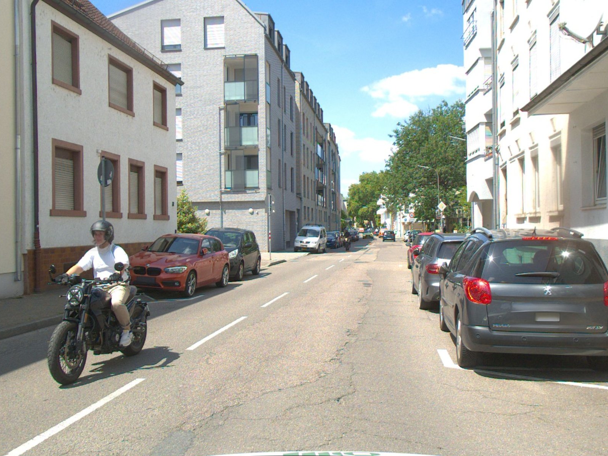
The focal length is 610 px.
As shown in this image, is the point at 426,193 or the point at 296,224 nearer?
the point at 296,224

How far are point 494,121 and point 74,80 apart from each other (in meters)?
16.5

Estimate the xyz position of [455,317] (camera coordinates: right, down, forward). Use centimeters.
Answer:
(191, 107, 775)

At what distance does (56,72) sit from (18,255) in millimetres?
4720

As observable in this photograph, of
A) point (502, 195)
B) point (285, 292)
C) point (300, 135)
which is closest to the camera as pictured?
point (285, 292)

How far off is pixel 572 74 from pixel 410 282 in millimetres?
7958

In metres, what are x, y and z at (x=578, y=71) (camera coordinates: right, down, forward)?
(5.07, -2.75, 11.34)

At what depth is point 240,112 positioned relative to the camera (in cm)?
4279

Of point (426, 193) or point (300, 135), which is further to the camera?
point (426, 193)

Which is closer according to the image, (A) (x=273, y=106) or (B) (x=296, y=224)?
(A) (x=273, y=106)

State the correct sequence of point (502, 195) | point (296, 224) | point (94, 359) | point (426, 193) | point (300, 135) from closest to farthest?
point (94, 359)
point (502, 195)
point (296, 224)
point (300, 135)
point (426, 193)

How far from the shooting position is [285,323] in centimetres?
948

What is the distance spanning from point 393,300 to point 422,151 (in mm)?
66535

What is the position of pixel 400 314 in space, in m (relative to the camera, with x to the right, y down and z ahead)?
(1.71, 1.46, 10.90)

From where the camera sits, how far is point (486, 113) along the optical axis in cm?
2705

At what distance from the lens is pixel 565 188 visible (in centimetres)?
1572

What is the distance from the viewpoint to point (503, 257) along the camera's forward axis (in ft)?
21.0

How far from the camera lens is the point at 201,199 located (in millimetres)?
41059

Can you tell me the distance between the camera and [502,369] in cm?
652

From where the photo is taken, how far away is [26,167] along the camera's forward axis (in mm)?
13988

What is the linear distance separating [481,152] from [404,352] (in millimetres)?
21453

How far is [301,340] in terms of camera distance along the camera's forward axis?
7.99 metres

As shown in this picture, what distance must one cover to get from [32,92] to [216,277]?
6.41m
